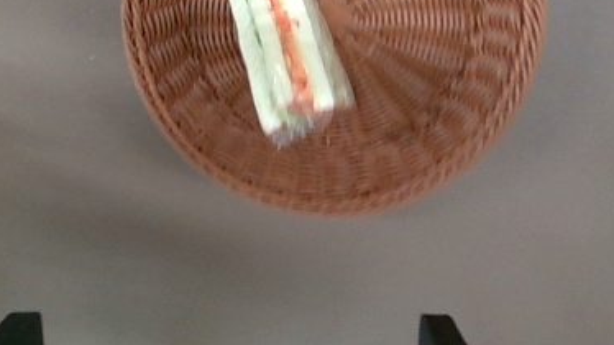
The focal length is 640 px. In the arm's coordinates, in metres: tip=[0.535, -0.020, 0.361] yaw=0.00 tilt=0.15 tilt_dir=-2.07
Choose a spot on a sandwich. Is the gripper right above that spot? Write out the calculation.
Sandwich: at (284, 36)
Where the gripper would land: (288, 91)
Gap right in the image ≈ -0.003 m
Gap up in the image ≈ 0.029 m
Image right, in the arm's axes = (cos(yaw), sin(yaw)) = (cos(0.00), sin(0.00)) = (1.000, 0.000)
Image up, in the arm's axes = (-sin(yaw), cos(yaw)) = (0.000, 1.000)
Move = gap right × image right + gap up × image up = -0.003 × (1.000, 0.000) + 0.029 × (0.000, 1.000) = (-0.003, 0.029) m
Target = tip + move = (0.535, -0.020) + (-0.003, 0.029) = (0.532, 0.009) m
Length of the move = √((-0.003)² + 0.029²) = 0.029 m
Lined up (within 0.02 m)? 0.029 ≥ 0.02, so no
